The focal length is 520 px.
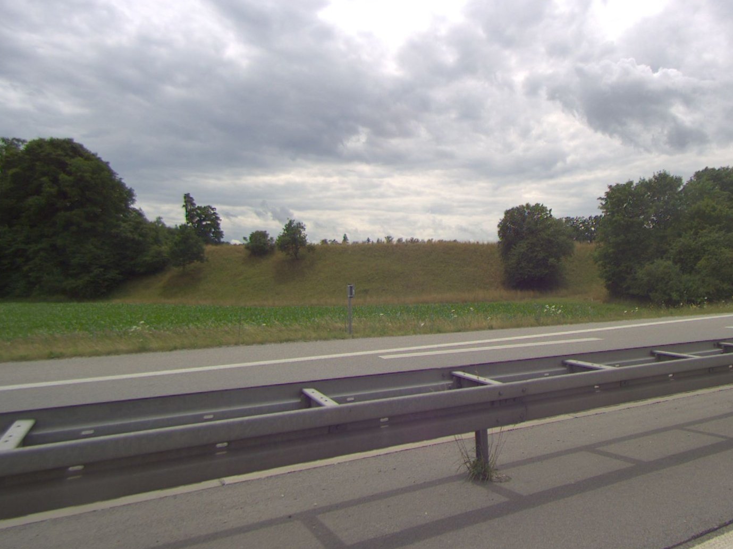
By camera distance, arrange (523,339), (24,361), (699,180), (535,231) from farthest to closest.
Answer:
(535,231) > (699,180) > (523,339) > (24,361)

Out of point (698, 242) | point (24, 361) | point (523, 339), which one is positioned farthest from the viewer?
point (698, 242)

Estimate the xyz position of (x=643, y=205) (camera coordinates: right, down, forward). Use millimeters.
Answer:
(32881, -7869, 58710)

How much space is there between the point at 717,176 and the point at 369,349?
7045 cm

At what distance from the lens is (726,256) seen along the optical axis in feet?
159

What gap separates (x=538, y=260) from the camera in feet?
238

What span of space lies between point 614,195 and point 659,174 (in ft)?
24.2

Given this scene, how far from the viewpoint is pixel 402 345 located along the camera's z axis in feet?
36.6

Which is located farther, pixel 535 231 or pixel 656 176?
pixel 535 231

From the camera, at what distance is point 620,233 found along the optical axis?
5830 centimetres

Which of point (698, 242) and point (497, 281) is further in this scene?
point (497, 281)

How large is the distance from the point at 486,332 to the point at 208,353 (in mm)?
6481

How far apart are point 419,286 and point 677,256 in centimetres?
3466

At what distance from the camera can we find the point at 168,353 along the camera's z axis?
10.3 meters

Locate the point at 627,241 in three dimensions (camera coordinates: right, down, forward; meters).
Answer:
(31.21, -3.78, 59.46)

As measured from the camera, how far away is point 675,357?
458 cm

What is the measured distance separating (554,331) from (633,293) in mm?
52675

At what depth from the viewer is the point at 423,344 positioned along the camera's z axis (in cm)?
1117

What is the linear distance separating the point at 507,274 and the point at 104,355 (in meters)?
68.1

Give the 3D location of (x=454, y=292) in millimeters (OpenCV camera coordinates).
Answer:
(12216, 2417, 71172)

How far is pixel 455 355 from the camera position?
392 inches

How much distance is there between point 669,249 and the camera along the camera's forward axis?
54.7 m

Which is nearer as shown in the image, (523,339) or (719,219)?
(523,339)
